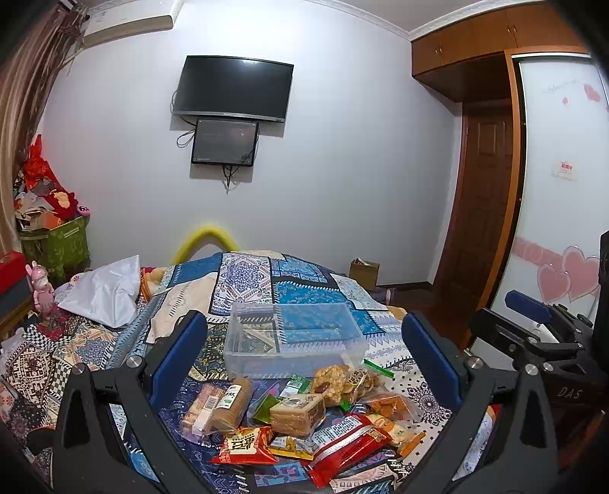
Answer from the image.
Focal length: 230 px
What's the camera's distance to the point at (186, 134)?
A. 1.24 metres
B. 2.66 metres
A
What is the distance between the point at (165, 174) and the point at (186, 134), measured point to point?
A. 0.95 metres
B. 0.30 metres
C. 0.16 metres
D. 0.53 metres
B
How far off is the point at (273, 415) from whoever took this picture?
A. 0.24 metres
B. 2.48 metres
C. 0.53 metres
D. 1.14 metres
A
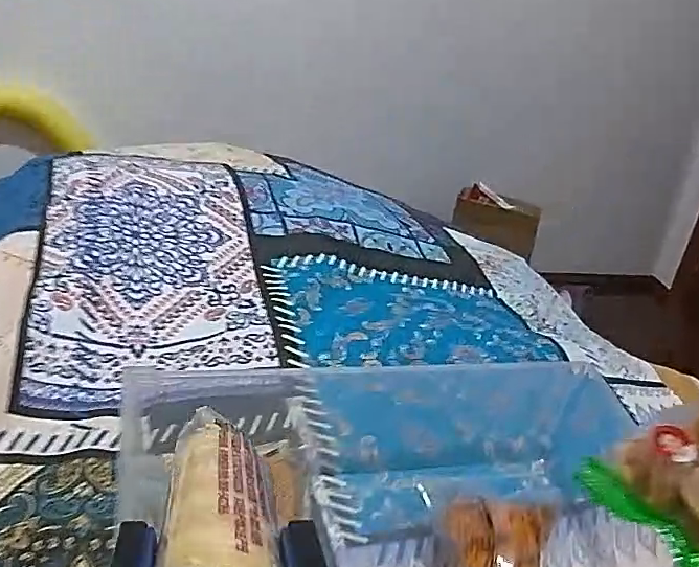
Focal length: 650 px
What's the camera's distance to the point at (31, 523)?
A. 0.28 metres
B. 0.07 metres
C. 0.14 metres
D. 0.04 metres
A
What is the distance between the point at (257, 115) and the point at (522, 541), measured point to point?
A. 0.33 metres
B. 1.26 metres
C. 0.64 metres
B
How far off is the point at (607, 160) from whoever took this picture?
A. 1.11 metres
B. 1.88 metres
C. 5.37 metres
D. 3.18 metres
B
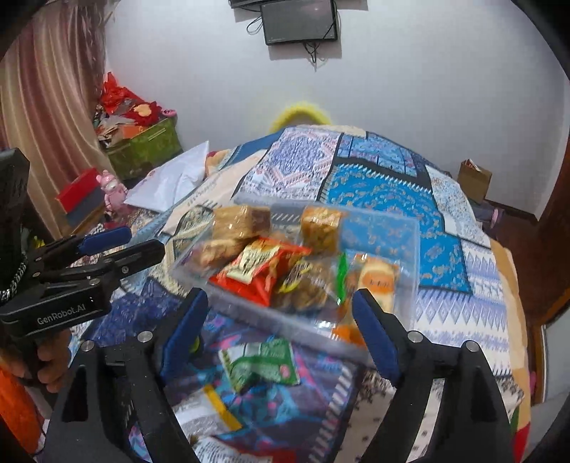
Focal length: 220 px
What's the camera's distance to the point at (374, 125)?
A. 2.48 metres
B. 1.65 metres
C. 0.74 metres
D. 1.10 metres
D
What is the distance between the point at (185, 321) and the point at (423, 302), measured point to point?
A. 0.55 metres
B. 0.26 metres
B
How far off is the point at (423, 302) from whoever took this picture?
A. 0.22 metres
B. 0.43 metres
A
